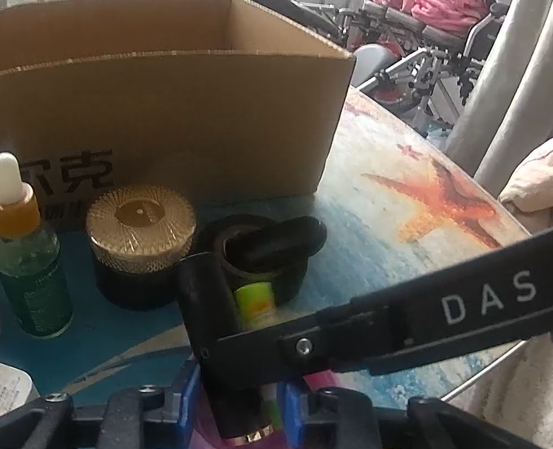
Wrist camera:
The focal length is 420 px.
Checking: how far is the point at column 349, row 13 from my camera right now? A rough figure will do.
134 centimetres
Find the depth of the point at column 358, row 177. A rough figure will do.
35 centimetres
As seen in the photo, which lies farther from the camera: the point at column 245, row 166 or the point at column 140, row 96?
The point at column 245, row 166
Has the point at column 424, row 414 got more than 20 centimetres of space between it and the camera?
No
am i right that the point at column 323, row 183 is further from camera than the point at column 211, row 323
Yes
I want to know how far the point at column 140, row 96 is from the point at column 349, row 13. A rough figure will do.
135 centimetres
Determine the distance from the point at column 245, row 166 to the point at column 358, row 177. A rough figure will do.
12 centimetres
